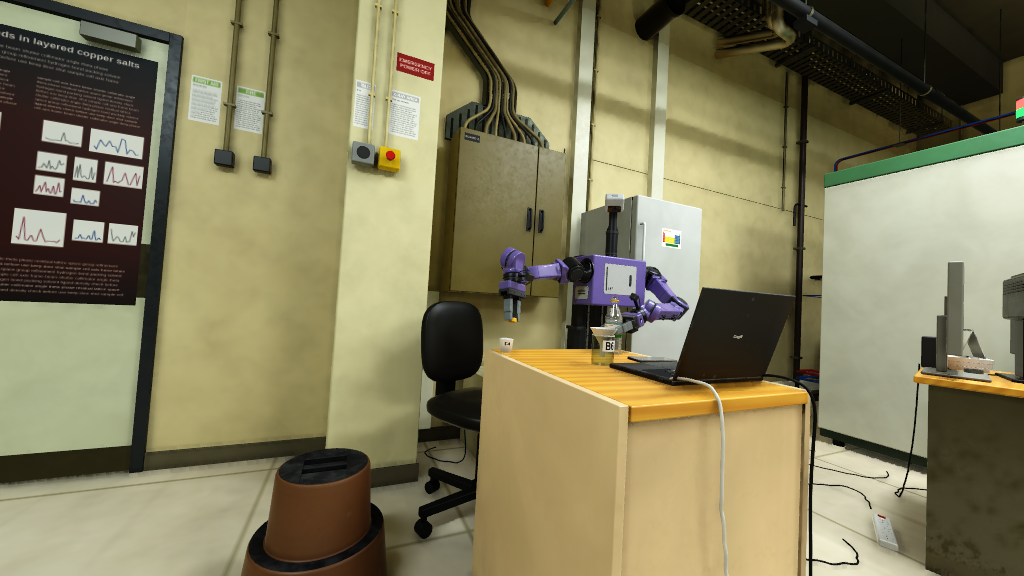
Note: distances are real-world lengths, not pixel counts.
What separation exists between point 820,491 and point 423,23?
10.884 feet

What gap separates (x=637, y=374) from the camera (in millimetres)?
930

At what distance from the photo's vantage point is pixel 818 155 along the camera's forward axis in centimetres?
429.0

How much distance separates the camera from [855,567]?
1408 millimetres

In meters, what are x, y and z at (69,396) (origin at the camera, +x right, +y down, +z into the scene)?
(-2.083, 0.511, 1.716)

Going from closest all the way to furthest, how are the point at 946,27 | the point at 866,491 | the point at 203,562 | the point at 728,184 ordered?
1. the point at 203,562
2. the point at 866,491
3. the point at 728,184
4. the point at 946,27

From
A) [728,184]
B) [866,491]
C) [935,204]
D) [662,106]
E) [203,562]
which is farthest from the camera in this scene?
[728,184]

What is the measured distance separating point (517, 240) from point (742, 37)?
3.071 meters

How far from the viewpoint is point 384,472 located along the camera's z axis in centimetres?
180.3

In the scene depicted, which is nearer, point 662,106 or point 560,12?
point 560,12

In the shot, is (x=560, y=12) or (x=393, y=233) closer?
(x=393, y=233)

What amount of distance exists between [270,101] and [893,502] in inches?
158.23

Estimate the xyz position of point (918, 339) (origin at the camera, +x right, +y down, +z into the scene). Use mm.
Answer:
(2639, 334, 2367)

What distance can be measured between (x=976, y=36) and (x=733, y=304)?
6.710 meters

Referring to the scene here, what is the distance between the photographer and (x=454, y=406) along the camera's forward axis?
1.502 m

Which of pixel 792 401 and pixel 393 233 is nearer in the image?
pixel 792 401

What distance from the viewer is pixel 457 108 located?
2.500 metres

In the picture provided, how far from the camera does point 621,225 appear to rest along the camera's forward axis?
94.66 inches

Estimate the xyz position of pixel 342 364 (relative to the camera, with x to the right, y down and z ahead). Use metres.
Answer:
(-0.809, 0.365, 1.741)

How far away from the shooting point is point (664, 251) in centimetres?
236.8

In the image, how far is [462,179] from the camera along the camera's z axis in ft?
7.386

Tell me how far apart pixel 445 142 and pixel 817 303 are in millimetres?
4546

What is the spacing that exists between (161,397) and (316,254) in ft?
3.362
